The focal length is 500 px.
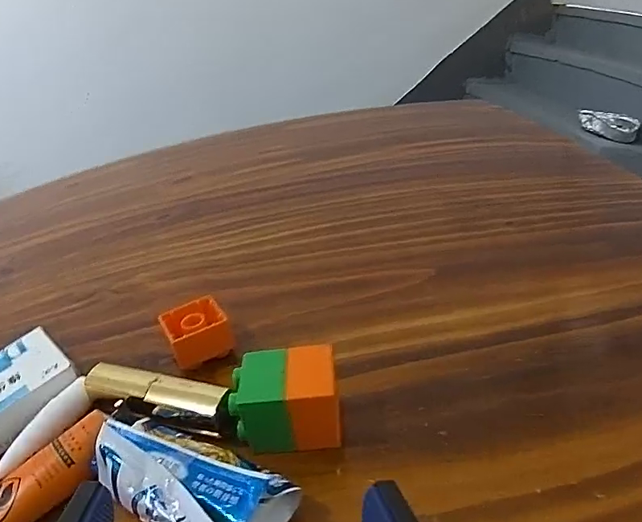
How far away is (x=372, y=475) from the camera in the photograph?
0.583 ft

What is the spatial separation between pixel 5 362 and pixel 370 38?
1808 millimetres

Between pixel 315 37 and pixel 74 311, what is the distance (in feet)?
5.461

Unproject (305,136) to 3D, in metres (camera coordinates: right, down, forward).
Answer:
(-0.016, -0.163, 0.635)

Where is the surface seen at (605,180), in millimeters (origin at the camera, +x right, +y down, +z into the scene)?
(282, -92, 428)

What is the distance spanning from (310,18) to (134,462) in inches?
71.72

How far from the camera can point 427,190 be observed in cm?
42.4

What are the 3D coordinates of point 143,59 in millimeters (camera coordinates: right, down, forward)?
(-618, -783, 1667)

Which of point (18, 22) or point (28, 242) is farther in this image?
point (18, 22)

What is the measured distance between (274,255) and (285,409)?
0.180m

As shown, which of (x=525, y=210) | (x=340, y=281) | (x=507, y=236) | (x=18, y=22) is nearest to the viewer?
(x=340, y=281)

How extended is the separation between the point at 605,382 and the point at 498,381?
0.184 feet

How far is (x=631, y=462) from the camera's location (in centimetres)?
16.3

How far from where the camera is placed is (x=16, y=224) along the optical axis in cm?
55.4

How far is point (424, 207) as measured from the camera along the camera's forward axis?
392 millimetres

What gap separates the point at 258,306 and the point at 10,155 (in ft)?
6.354

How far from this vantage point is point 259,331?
0.886 feet

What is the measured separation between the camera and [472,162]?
0.481 meters

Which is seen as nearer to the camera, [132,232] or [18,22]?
[132,232]

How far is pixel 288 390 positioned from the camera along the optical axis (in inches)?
7.14

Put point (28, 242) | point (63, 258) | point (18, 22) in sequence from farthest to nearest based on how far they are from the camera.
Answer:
point (18, 22), point (28, 242), point (63, 258)

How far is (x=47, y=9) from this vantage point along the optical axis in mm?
1501
